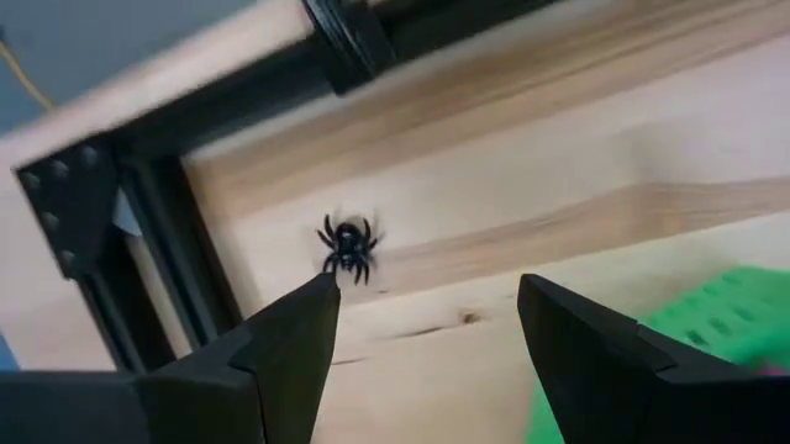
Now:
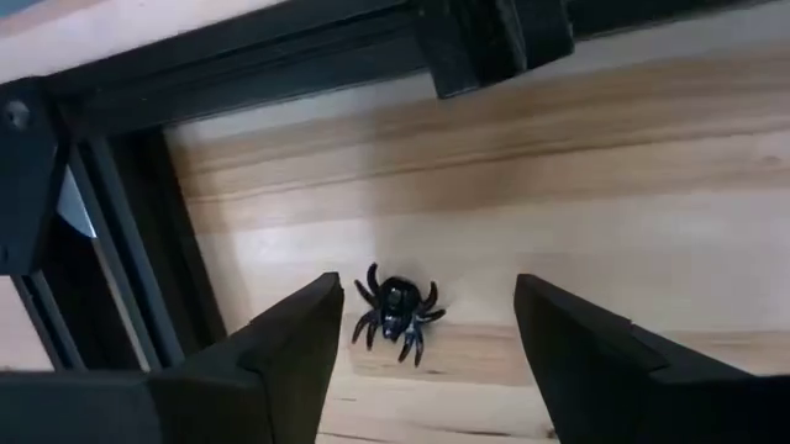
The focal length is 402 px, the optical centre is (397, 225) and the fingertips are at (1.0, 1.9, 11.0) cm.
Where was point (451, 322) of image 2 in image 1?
[387, 249]
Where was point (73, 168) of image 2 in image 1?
[125, 189]
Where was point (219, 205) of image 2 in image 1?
[222, 202]
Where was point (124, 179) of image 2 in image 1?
[159, 191]
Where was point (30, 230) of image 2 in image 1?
[92, 238]
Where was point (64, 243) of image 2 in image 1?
[117, 246]
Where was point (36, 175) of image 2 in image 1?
[99, 198]
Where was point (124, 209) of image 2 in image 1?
[161, 213]
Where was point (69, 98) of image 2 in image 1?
[124, 141]
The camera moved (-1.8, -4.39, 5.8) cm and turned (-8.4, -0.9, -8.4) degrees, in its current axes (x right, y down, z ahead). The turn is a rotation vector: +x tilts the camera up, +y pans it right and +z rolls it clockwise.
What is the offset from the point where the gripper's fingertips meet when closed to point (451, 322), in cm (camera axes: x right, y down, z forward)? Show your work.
Same point in image 1: (387, 249)
Lens distortion: small
Without the rotation = (387, 249) rotated by (8.4, 0.9, 8.4) degrees = (394, 189)
Disparity in y = 189 - 322 = -133 px
Pixels from centre = 189 - 225 = -36 px
Depth = (focal length · move down - pixels from centre · move ahead) / disparity = (402 · (-4.39) - (-36) · 5.8) / (-133) = (-1764.78 - (-208.8)) / (-133) = -1555.98 / (-133) = 11.7 cm
Right of the camera = (x - centre x) · depth / focal length = (451 - 397) · 11.7 / 402 = 1.6 cm
Down from the camera = (y - centre y) · depth / focal length = (322 - 225) · 11.7 / 402 = 2.8 cm
From the fingertips = (right, down, depth) - fingertips = (1.6, 2.8, 11.7) - (1.0, 1.9, 11.0) = (0.6, 0.9, 0.7) cm
Would closing now pinch that exact spot? maybe
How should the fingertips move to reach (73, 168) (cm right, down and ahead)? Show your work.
Same point in image 1: (125, 189)
Lens distortion: small
Without the rotation = (125, 189) rotated by (8.4, 0.9, 8.4) degrees = (138, 89)
Disparity in y = 89 - 168 = -79 px
Pixels from centre = 89 - 225 = -136 px
Depth = (focal length · move down - pixels from centre · move ahead) / disparity = (402 · (-4.39) - (-136) · 5.8) / (-79) = (-1764.78 - (-788.8)) / (-79) = -975.98 / (-79) = 12.4 cm
Right of the camera ≈ -10.2 cm
Down from the camera ≈ -1.8 cm
From the fingertips = (right, down, depth) - fingertips = (-10.2, -1.8, 12.4) - (1.0, 1.9, 11.0) = (-11.2, -3.7, 1.4) cm
Would closing now pinch that exact spot? no
